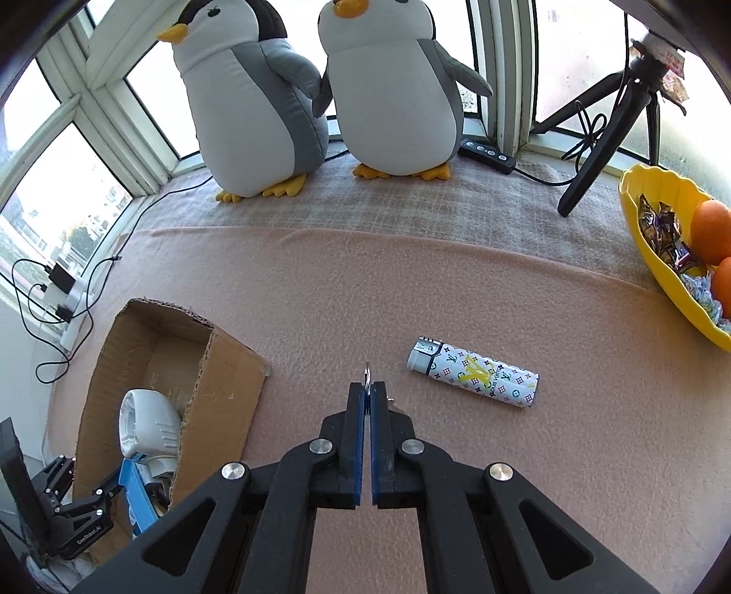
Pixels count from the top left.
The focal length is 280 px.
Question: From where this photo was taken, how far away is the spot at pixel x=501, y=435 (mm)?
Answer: ~143 mm

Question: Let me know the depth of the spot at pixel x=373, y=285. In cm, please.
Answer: ~21.2 cm

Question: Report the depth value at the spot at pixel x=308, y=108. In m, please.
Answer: ~0.243 m

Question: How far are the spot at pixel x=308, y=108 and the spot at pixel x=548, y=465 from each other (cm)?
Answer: ~37.9 cm

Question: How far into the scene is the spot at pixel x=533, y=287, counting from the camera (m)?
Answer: ~0.180 m

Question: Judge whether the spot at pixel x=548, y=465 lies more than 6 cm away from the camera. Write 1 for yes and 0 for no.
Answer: 1

